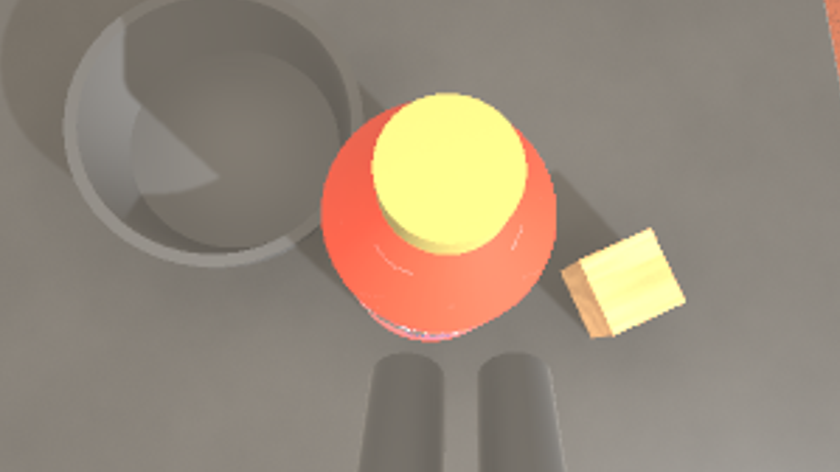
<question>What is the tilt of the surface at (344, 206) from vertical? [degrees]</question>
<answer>34</answer>
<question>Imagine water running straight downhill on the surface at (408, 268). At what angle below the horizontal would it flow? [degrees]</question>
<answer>56</answer>
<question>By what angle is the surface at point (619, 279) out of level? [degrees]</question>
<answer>0</answer>
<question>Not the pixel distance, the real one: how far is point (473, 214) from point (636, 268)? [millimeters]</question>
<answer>118</answer>
